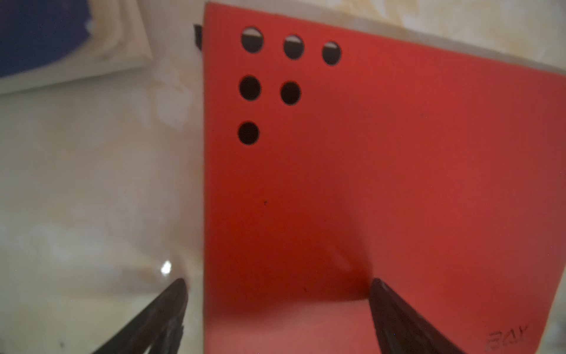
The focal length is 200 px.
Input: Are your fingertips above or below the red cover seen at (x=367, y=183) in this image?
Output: Below
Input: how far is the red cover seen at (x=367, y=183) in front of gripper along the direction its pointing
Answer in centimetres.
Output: 2.2 centimetres
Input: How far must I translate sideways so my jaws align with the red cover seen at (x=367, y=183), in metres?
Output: Right: 0.045 metres
